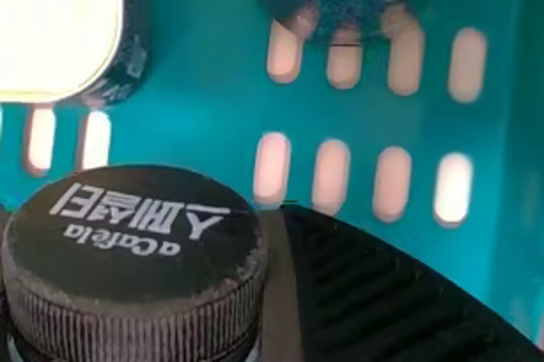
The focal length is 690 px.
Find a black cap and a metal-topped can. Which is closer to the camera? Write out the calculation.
Black cap: at (133, 263), depth ≈ 9.8 cm
Metal-topped can: at (23, 9), depth ≈ 16.8 cm
Comparison: 9.8 < 16.8
Closer to the camera: black cap
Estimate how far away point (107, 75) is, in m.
0.172
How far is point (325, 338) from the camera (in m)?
0.089
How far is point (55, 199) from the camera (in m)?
0.112
